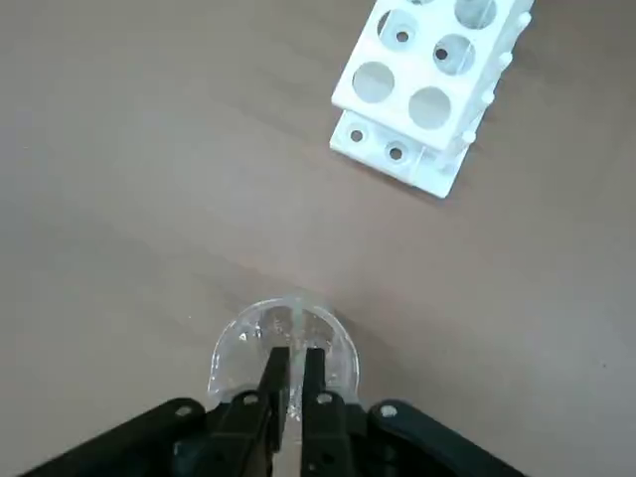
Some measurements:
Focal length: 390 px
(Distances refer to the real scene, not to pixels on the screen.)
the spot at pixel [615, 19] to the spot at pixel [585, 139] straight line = 3.9 inches
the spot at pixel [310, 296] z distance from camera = 11.8 inches
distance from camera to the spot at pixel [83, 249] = 11.9 inches
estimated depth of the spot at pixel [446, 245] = 11.9 inches
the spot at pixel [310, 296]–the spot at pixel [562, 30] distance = 11.6 inches
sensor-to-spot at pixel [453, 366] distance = 11.8 inches
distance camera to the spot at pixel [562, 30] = 12.1 inches
